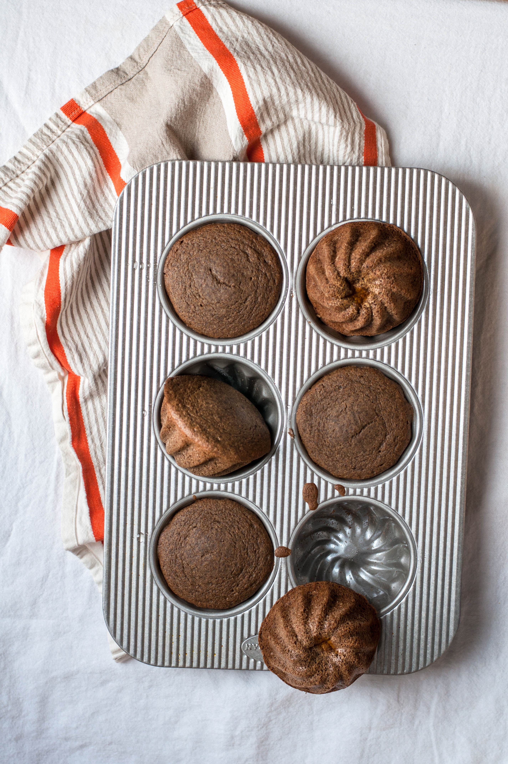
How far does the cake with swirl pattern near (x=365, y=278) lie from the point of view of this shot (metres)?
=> 0.562 metres
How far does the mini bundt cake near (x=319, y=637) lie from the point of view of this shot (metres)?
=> 0.555 metres
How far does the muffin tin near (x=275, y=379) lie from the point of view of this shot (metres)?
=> 0.595 metres
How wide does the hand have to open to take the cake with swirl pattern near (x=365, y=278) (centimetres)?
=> 9.1 centimetres
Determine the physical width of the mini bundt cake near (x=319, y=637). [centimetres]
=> 9.0 centimetres
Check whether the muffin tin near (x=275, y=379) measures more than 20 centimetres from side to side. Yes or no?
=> yes
